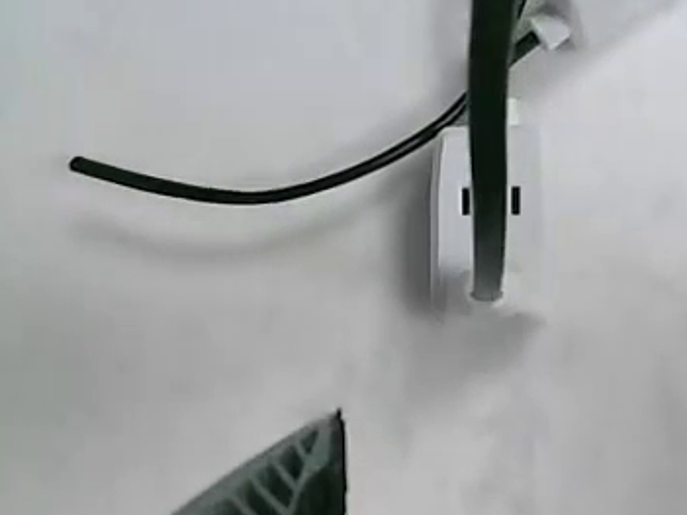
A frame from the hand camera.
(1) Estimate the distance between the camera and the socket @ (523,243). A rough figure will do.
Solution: 21cm
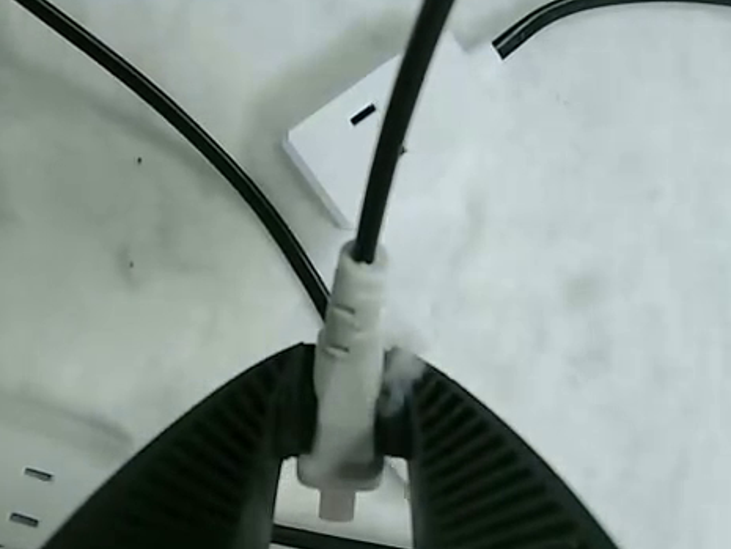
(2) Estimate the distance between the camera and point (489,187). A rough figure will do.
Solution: 19cm
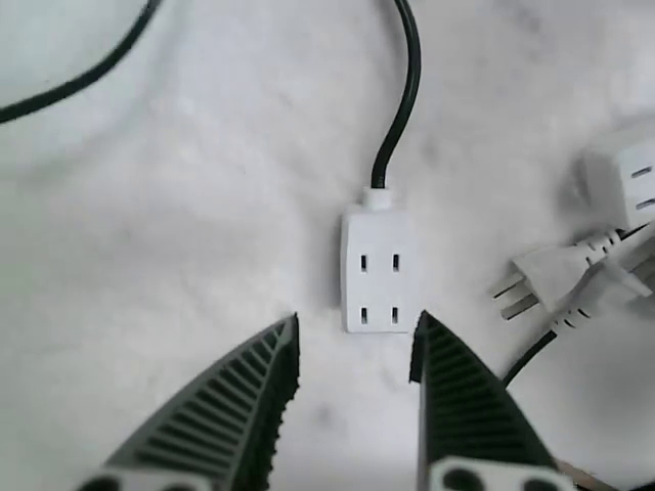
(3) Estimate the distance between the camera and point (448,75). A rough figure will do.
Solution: 16cm
